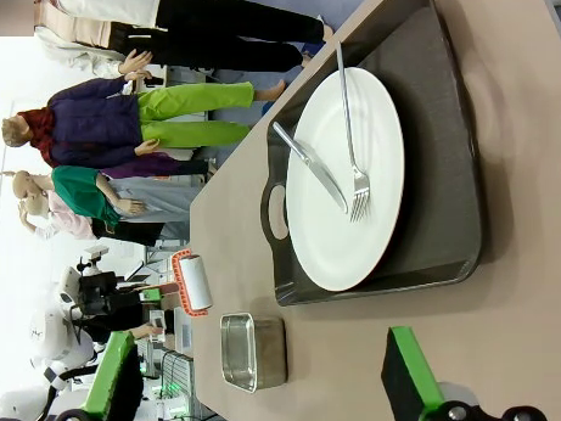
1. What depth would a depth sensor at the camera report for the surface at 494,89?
33.0 centimeters
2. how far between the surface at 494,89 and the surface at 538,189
9.5 centimeters
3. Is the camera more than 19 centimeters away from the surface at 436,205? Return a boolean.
true
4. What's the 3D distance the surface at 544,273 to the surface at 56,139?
246.5 centimeters
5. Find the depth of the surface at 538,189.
28.9 centimeters
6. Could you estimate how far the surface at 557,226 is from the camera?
27.2 centimeters
